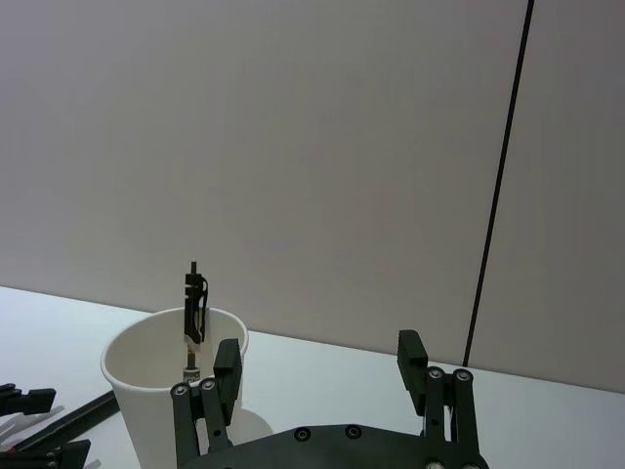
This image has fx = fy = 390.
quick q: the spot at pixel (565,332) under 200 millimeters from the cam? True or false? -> false
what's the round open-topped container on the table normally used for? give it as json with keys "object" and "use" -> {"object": "cup", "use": "holding drinks or small items"}
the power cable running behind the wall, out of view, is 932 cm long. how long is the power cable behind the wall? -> 932 cm
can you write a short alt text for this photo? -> a black robot gripper reaches over a white table beside a white cup with a thin dark object in it, in front of a plain pale wall.
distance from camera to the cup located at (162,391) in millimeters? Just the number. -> 209
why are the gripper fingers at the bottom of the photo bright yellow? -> they aren't yellow, the gripper fingers are black.
